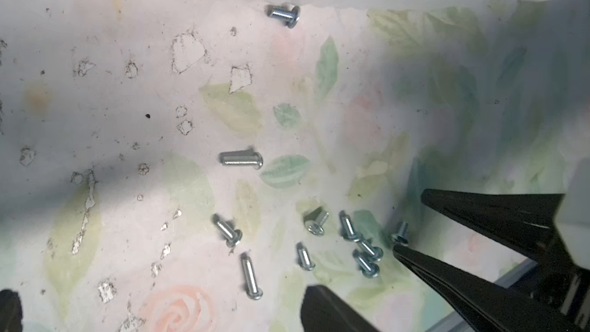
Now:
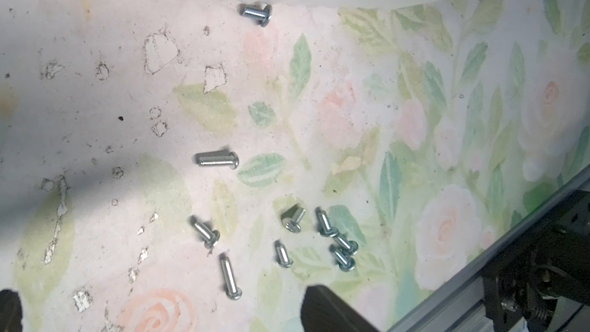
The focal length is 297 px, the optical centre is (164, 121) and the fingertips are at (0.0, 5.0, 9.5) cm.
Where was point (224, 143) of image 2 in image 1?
[249, 143]
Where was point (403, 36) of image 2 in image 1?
[435, 39]
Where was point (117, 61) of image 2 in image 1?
[146, 60]
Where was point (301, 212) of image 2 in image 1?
[324, 216]
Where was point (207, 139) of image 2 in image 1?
[232, 139]
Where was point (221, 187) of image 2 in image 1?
[244, 187]
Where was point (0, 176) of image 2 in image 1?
[33, 168]
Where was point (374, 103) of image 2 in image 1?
[403, 107]
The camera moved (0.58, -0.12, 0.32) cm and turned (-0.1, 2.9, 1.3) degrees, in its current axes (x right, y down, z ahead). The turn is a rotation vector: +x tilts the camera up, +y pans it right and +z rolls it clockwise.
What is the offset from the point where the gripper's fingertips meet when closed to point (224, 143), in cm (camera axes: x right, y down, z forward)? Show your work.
In image 1: (249, 143)
Lens distortion: small
Without the rotation = (249, 143) rotated by (0.1, -2.9, -1.3) degrees = (233, 140)
Shift in x = 233 − 224 = 9 px, too small to triangulate
Depth ≈ 17.7 cm
Right of the camera = (x − centre x) × depth / focal length = (224 − 164) × 17.7 / 297 = 3.6 cm
Down from the camera = (y − centre y) × depth / focal length = (143 − 121) × 17.7 / 297 = 1.3 cm
Offset = (right, down, depth) − fingertips = (3.6, 1.3, 17.7) − (0.0, 5.0, 9.5) = (3.6, -3.7, 8.2) cm
Is that point where the fingertips would close? no
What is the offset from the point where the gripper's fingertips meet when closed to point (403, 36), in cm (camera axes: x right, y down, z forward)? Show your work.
In image 1: (435, 39)
Lens distortion: small
Without the rotation = (435, 39) rotated by (0.1, -2.9, -1.3) degrees = (407, 36)
Shift in x = 407 − 403 = 4 px, too small to triangulate
Depth ≈ 22.5 cm
Right of the camera ≈ 18.2 cm
Down from the camera ≈ -6.0 cm
Offset = (right, down, depth) − fingertips = (18.2, -6.0, 22.5) − (0.0, 5.0, 9.5) = (18.2, -11.0, 13.0) cm
Is that point where the fingertips would close? no
